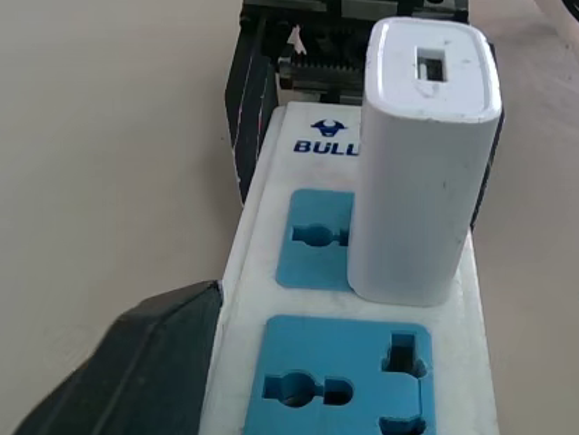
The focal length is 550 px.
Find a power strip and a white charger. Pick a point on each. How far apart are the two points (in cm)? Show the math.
Power strip: pixel (351, 431), depth ≈ 10.0 cm
White charger: pixel (432, 104), depth ≈ 9.5 cm
Offset across the image ≈ 6.0 cm
Depth offset = 10.0 - 9.5 = 0.5 cm
Distance = √(offset across the image² + depth offset²) = √(6.0² + 0.5²) = 6.0 cm
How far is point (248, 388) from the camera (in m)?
0.105
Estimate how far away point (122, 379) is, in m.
0.066
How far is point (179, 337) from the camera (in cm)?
8.3
